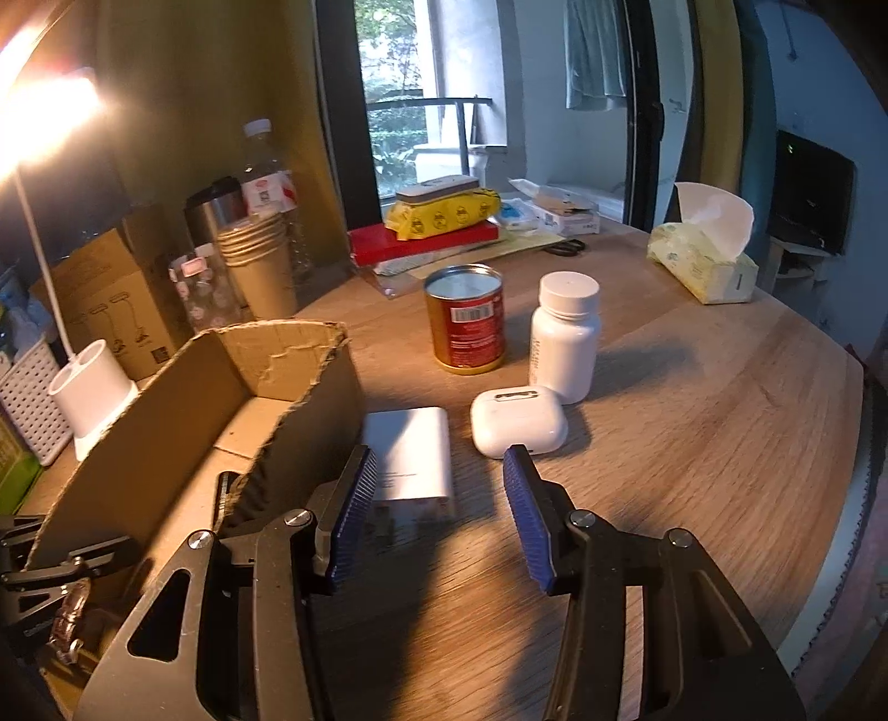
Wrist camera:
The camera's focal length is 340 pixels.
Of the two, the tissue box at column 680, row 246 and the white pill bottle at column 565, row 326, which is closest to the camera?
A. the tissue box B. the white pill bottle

B. the white pill bottle

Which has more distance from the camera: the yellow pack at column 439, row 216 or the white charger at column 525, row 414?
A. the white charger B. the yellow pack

B. the yellow pack

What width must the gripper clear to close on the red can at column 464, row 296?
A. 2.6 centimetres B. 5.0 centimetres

B. 5.0 centimetres

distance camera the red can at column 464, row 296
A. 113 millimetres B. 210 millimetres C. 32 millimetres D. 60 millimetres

B. 210 millimetres

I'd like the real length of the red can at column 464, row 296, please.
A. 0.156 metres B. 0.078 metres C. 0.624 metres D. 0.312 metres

B. 0.078 metres

